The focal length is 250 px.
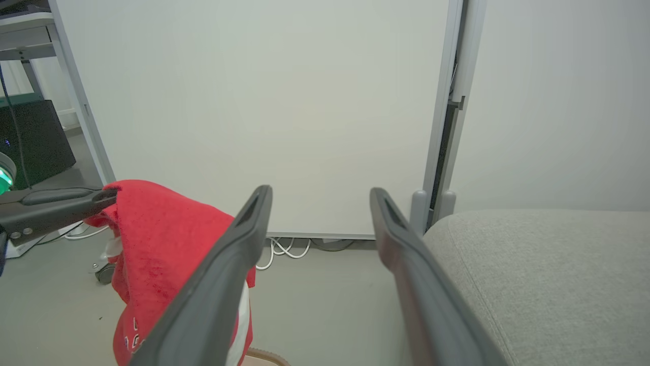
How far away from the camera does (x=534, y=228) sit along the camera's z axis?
35.1cm

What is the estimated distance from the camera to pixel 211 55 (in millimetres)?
602

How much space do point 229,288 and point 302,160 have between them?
64.3 centimetres

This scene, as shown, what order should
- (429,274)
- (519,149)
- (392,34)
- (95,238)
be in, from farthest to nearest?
1. (95,238)
2. (519,149)
3. (392,34)
4. (429,274)

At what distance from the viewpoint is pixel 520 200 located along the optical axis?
69.4 centimetres

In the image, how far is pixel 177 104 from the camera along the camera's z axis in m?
0.664

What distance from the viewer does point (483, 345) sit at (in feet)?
0.166

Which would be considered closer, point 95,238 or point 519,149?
point 519,149

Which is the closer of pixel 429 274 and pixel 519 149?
pixel 429 274

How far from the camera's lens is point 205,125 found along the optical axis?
0.682 meters

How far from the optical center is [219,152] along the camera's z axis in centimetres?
71.3

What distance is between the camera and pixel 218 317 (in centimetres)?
6.0

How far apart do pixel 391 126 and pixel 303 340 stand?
565 millimetres

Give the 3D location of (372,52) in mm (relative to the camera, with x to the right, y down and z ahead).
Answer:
(116, -299, 569)

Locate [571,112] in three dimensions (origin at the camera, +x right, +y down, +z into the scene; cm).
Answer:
(60.9, -17.0, 57.6)

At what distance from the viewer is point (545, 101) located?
1.881 ft

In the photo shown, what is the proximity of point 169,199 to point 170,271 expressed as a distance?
56mm

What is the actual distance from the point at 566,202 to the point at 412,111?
0.536 metres

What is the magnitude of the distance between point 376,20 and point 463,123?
32.7 centimetres

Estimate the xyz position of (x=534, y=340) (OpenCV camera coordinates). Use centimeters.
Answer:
(19.6, 14.7, 21.6)

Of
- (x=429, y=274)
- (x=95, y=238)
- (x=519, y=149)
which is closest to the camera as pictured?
(x=429, y=274)

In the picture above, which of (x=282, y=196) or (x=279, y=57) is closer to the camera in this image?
(x=279, y=57)

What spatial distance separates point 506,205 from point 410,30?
55.2 centimetres
